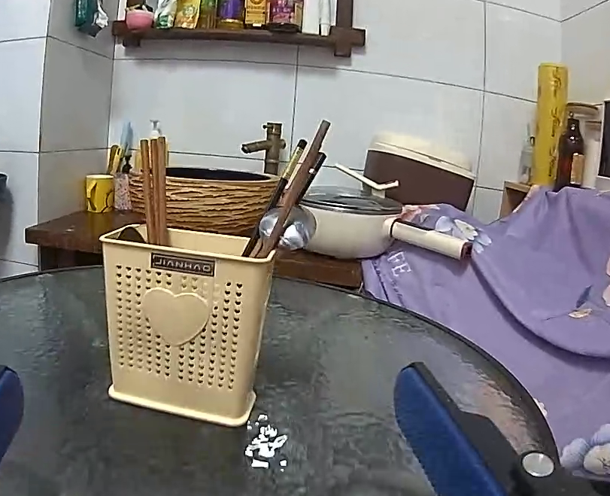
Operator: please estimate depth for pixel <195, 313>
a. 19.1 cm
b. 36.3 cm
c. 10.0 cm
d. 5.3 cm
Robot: b
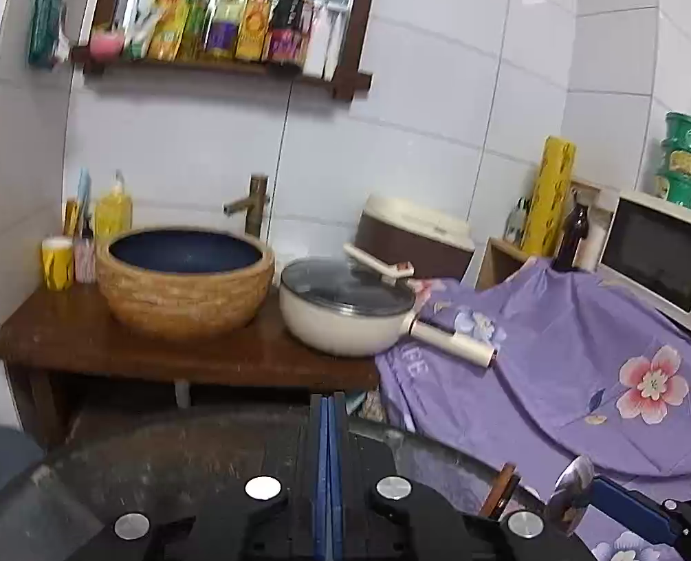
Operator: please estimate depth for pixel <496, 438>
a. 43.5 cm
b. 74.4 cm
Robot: b
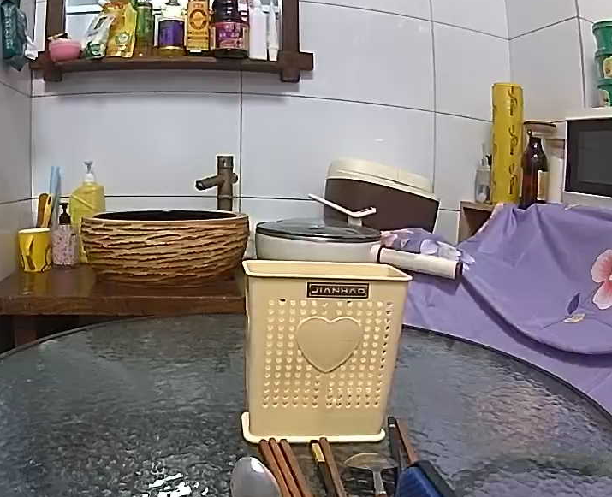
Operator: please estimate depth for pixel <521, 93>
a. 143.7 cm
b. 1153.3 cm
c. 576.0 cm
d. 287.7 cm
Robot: a
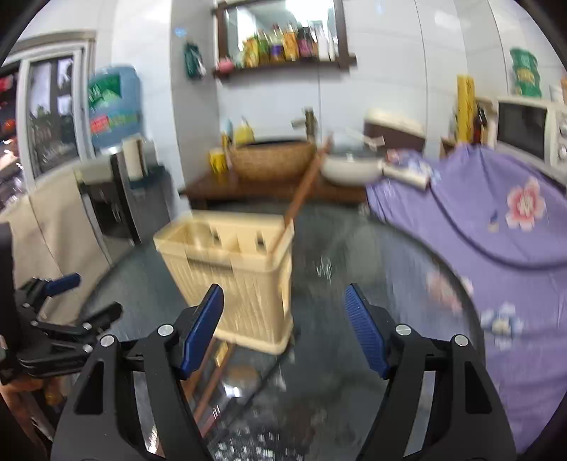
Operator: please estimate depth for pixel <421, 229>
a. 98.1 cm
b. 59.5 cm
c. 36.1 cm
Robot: b
